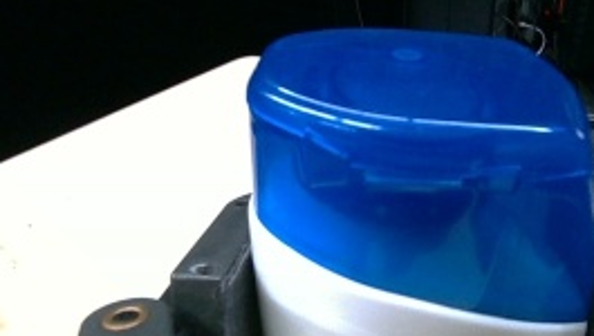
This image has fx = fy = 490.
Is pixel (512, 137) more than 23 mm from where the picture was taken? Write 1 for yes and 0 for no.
1
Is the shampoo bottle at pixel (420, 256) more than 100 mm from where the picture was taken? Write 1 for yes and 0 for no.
0
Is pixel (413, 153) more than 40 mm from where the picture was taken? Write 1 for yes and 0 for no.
1
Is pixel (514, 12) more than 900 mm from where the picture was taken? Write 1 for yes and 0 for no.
1
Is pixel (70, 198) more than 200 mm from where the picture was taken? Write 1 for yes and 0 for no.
1
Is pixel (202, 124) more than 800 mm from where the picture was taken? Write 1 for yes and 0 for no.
0
